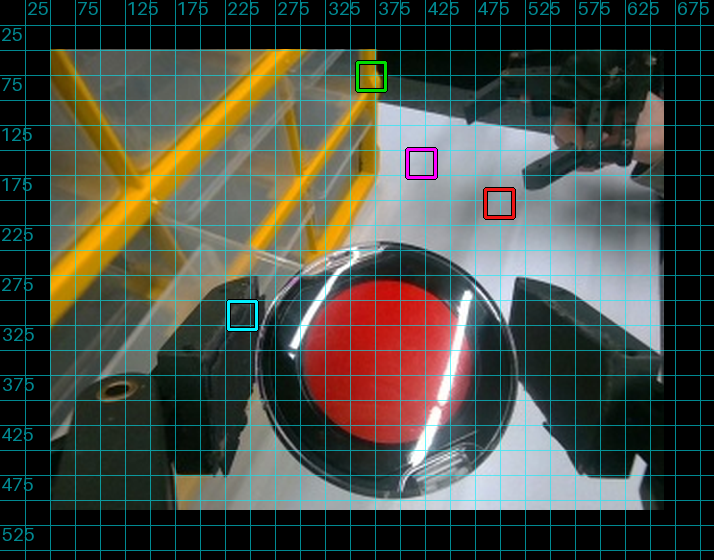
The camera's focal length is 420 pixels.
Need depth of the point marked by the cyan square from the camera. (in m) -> 0.084
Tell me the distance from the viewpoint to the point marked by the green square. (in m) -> 0.368
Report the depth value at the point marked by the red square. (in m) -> 0.455
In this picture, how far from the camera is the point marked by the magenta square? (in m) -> 0.494
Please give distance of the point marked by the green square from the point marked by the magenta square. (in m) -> 0.147
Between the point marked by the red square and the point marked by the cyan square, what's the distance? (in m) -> 0.422
